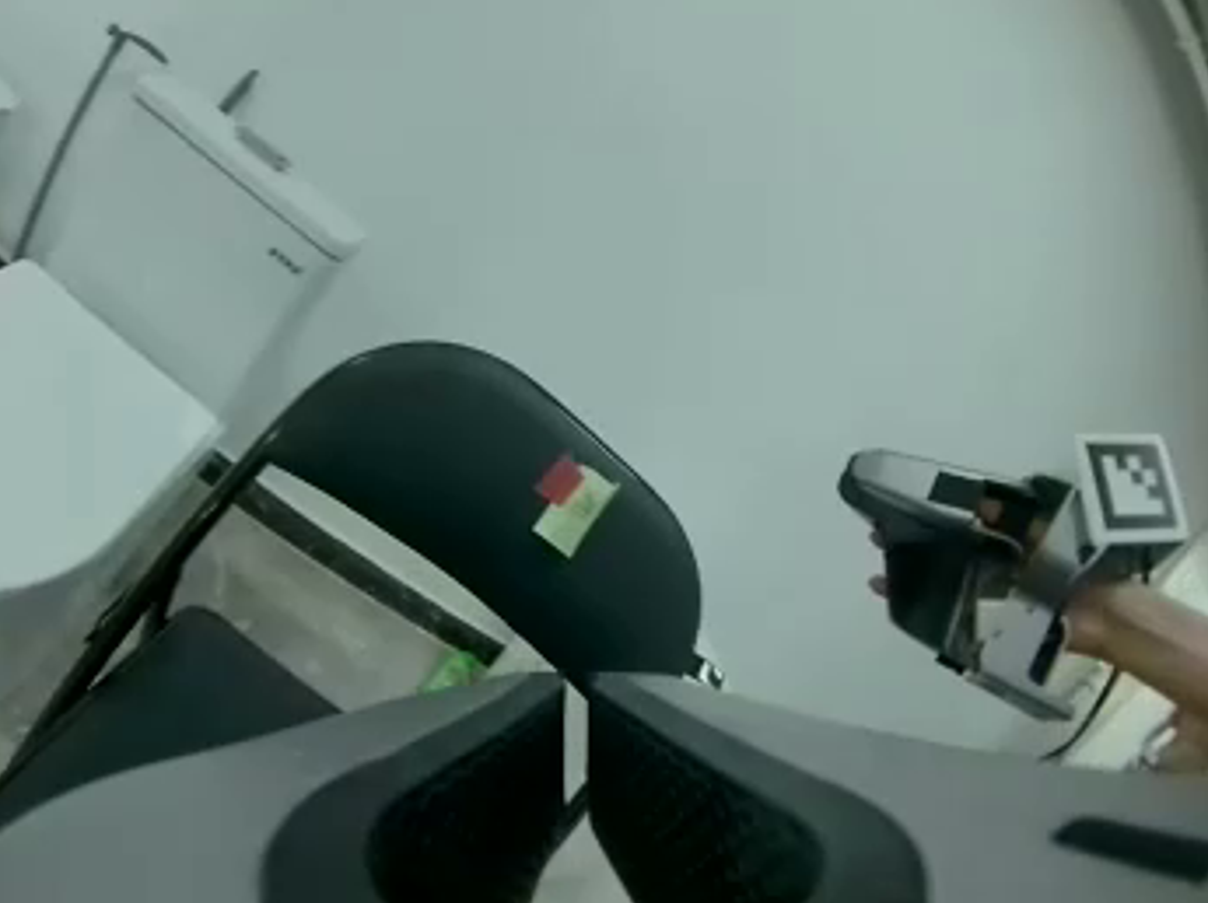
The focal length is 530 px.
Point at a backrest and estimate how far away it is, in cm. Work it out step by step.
Position in the image: (435, 439)
Opposite edges: (456, 580), (572, 418)
Size in pixels = √((572 − 456)² + (580 − 418)²) = 199 px
True size ≈ 18.4 cm
Distance from the camera = focal length × true size / size in pixels = 530 × 18.4 / 199 = 49.0 cm
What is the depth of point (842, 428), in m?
1.165
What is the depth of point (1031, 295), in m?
1.096
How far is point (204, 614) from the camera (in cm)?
47.2
